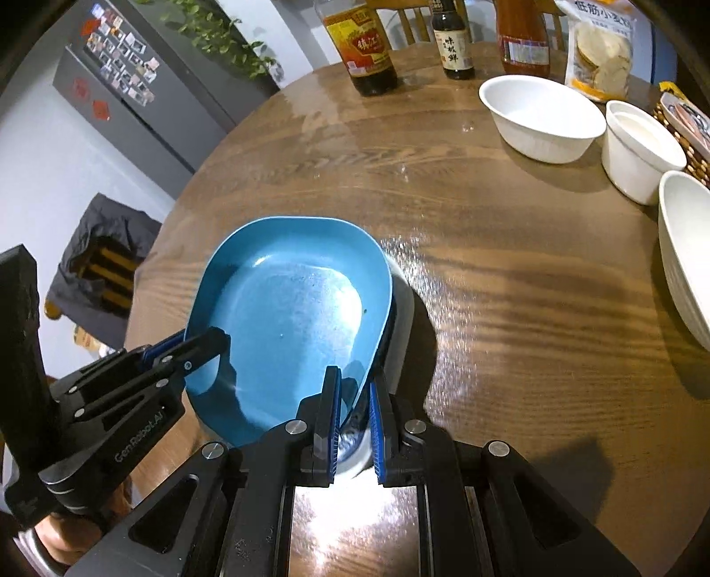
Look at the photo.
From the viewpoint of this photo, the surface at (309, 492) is 0.145 meters away.
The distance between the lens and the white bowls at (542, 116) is 0.172 meters.
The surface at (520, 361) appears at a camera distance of 0.132 meters.
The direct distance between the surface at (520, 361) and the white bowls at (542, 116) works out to 0.240 meters.
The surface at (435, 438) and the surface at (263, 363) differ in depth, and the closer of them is the surface at (435, 438).
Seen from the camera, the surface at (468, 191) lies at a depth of 0.186 meters.
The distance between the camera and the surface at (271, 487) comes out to 0.051 meters.
